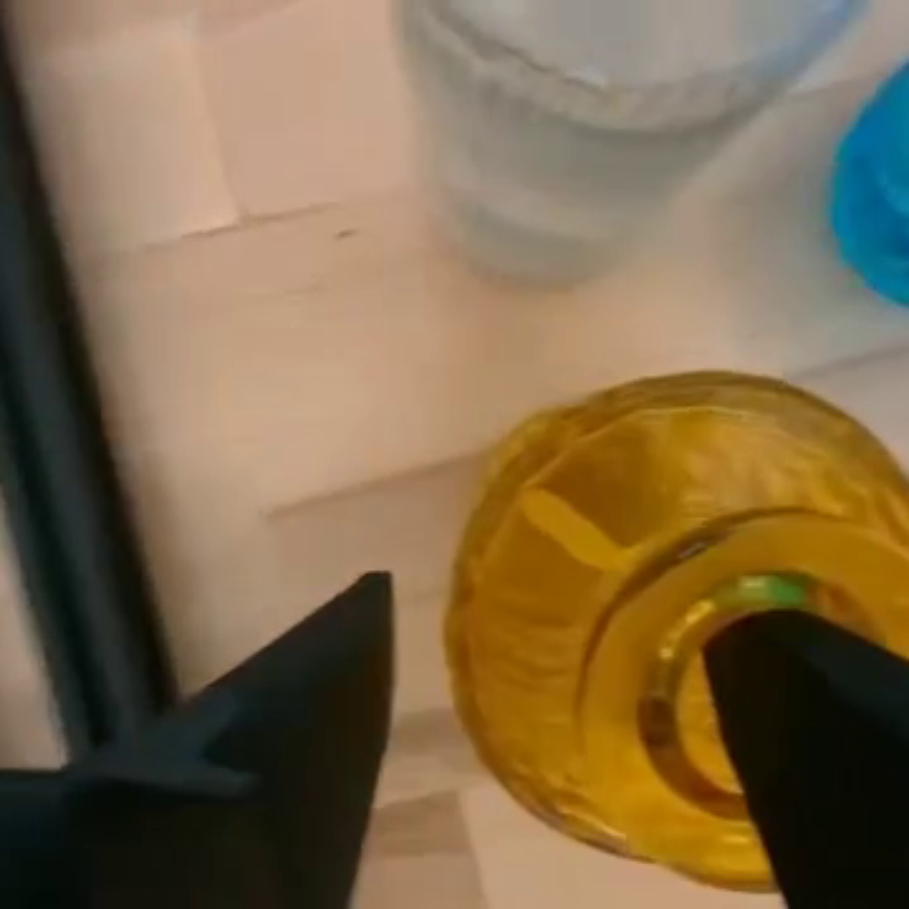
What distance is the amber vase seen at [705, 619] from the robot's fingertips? 2.2 centimeters away.
